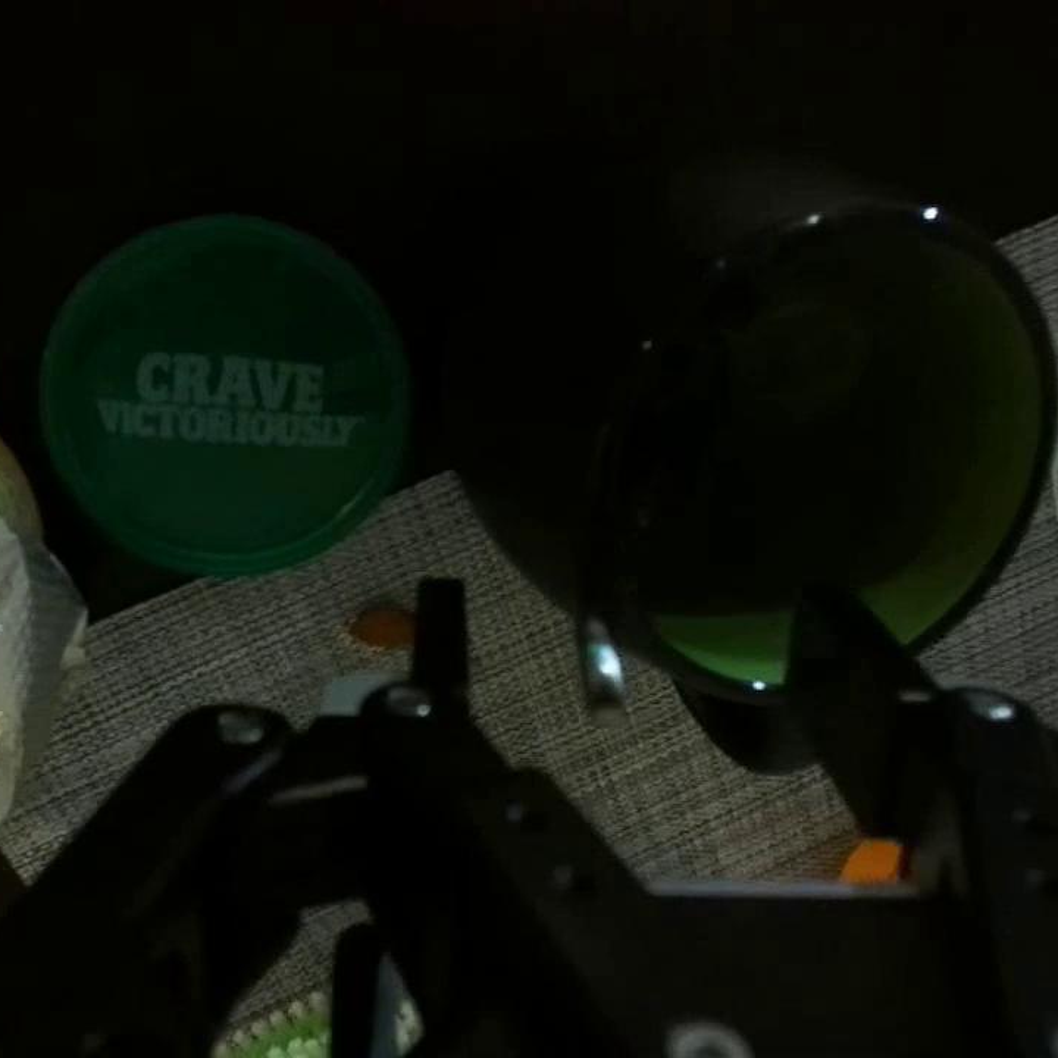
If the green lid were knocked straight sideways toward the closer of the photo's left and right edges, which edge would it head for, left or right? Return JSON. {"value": "left"}
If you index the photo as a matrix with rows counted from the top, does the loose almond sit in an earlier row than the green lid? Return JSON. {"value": "no"}
